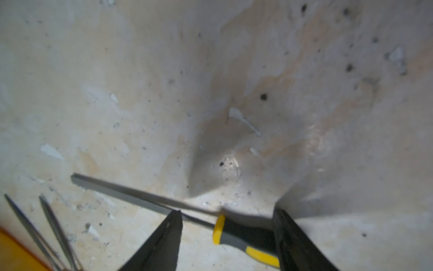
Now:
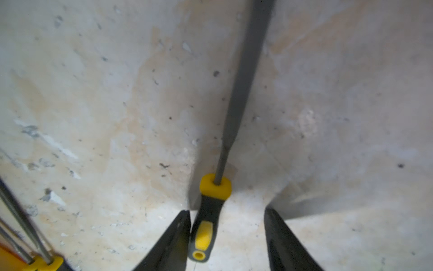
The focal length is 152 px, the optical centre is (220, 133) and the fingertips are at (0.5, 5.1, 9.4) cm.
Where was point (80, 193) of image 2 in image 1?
[113, 229]
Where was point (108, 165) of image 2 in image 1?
[137, 212]
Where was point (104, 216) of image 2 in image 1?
[128, 247]
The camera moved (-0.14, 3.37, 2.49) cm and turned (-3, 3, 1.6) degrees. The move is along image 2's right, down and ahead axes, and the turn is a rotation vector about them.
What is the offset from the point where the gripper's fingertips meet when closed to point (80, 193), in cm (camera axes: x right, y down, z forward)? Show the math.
Match in image 1: (113, 229)
Lens distortion: small, but non-square pixels can throw off triangulation
Estimated depth ≈ 10.2 cm
Right of the camera ≈ -9.4 cm
Down from the camera ≈ 3.8 cm
Offset = (right, down, depth) − fingertips = (-9.4, 3.8, 10.2) − (0.5, 5.1, 9.4) = (-9.9, -1.3, 0.8) cm
Would the fingertips close on that exact spot? no
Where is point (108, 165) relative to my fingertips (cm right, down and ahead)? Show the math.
Match in image 1: (137, 212)
Lens distortion: small, but non-square pixels can throw off triangulation
Estimated depth ≈ 8.8 cm
Right of the camera ≈ -6.5 cm
Down from the camera ≈ 1.7 cm
Offset = (right, down, depth) − fingertips = (-6.5, 1.7, 8.8) − (0.5, 5.1, 9.4) = (-7.0, -3.4, -0.6) cm
Would the fingertips close on that exact spot? no
